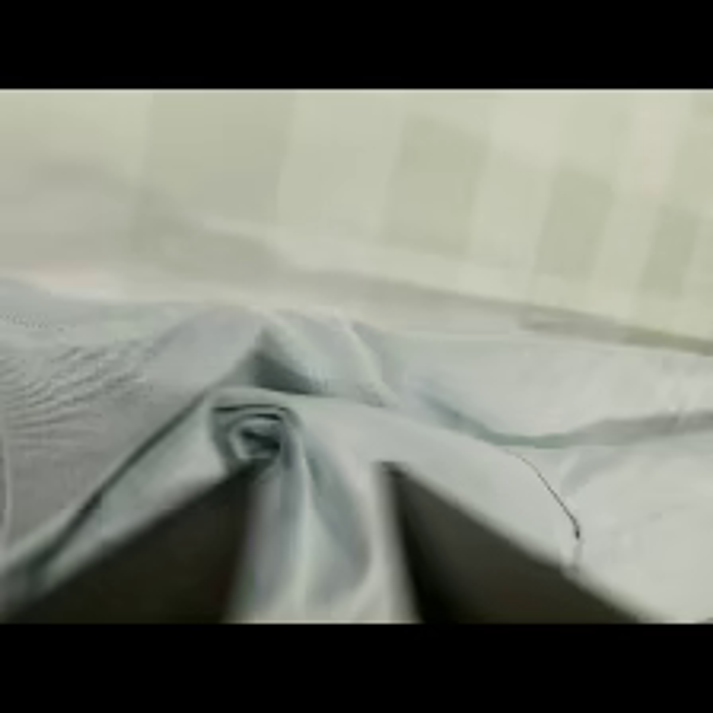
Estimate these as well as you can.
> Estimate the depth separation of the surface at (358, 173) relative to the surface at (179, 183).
3.3 centimeters
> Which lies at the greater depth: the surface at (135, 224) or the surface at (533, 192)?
The surface at (533, 192)
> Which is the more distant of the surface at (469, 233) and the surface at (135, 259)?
The surface at (469, 233)
